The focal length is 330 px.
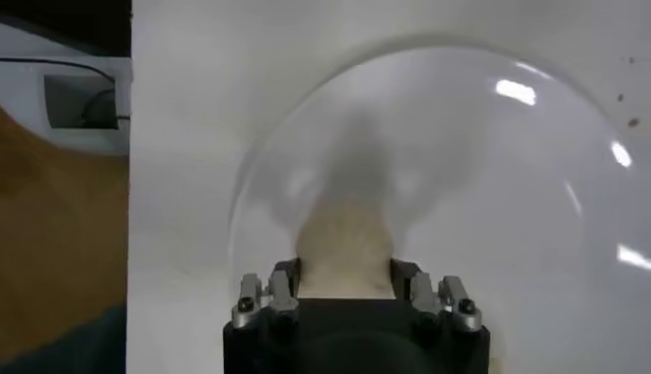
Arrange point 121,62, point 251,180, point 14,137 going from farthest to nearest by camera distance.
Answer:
point 14,137, point 121,62, point 251,180

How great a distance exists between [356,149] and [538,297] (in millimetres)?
194

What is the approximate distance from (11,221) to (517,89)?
1.356 meters

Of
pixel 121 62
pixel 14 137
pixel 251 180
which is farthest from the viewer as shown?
pixel 14 137

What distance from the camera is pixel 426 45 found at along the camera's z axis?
10.61 inches

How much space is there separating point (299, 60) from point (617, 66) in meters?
0.259

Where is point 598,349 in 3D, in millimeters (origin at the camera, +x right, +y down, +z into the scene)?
(224, 133, 275)

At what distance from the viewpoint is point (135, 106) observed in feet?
0.896

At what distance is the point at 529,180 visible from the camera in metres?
0.269

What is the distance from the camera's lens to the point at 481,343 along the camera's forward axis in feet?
0.450

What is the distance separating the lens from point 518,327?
0.901ft

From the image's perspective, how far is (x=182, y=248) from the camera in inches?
10.77

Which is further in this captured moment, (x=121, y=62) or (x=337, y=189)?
(x=121, y=62)

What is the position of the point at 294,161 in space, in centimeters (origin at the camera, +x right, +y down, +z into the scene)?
(-2.7, -2.1, 25.8)

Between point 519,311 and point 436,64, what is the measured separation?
21.3cm

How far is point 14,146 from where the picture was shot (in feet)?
3.292

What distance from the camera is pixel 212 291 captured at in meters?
0.274

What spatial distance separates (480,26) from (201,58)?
0.229 meters

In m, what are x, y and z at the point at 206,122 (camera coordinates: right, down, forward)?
(-0.100, -0.054, 0.272)

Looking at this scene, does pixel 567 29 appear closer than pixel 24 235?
Yes

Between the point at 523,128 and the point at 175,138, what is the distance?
0.281 m

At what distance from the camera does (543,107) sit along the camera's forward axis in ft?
0.868

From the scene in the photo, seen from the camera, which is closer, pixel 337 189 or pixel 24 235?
pixel 337 189
